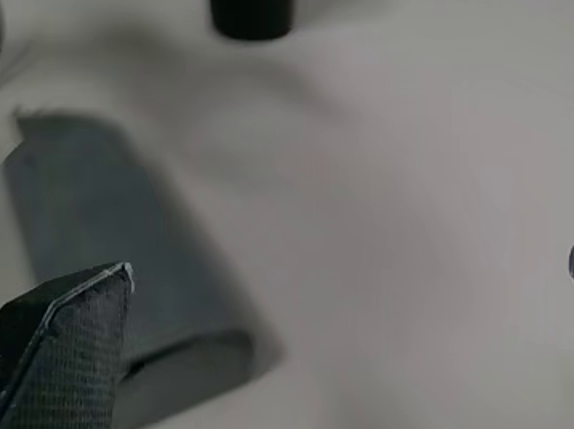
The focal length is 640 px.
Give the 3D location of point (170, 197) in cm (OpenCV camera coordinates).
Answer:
(-5.5, -0.8, 30.3)

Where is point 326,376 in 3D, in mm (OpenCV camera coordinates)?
(14, 57, 220)

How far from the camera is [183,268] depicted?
22.4 centimetres

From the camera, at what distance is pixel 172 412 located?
20.7 centimetres

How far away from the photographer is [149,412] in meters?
0.202

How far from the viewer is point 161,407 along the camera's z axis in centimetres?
20.4

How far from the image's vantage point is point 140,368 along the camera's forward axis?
189 mm

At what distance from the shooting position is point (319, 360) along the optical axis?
0.225 metres

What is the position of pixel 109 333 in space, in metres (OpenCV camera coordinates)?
(-0.026, 0.017, 0.091)

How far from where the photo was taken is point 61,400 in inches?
2.82

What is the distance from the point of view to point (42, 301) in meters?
0.076

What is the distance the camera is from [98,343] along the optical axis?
85mm
